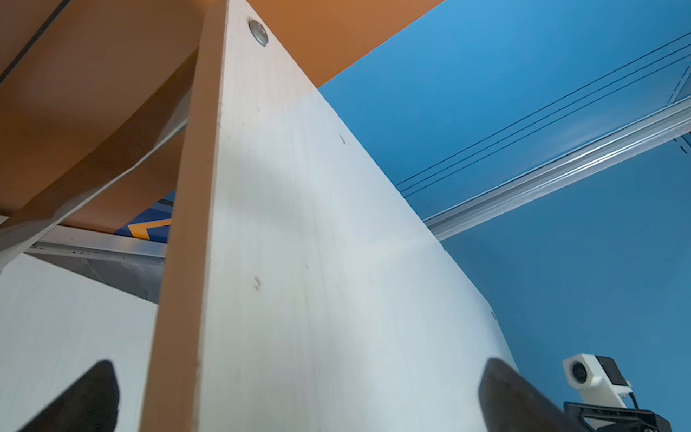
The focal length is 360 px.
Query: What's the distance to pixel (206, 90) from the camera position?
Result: approx. 0.122 m
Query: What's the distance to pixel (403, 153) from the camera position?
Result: approx. 0.556 m
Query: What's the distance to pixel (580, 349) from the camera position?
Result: approx. 0.756 m
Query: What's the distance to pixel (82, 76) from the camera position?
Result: approx. 0.246 m
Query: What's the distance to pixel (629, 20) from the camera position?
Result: approx. 0.447 m
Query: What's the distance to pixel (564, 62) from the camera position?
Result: approx. 0.478 m
